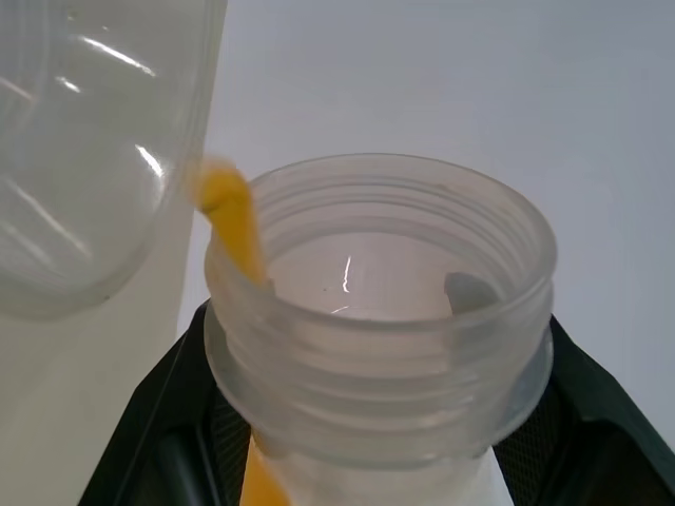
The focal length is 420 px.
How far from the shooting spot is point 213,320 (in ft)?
0.24

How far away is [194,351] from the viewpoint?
6.9cm

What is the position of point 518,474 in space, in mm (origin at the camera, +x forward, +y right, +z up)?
(73, 33, -39)

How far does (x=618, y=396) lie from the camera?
0.07 metres

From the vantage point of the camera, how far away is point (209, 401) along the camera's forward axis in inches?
2.49

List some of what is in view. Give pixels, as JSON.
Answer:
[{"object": "thin stream", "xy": [237, 226]}]

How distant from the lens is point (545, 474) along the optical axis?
0.218 feet

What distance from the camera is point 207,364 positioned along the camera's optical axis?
0.219 feet

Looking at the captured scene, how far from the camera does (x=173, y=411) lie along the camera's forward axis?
6.2 cm

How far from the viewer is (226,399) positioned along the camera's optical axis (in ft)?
0.22
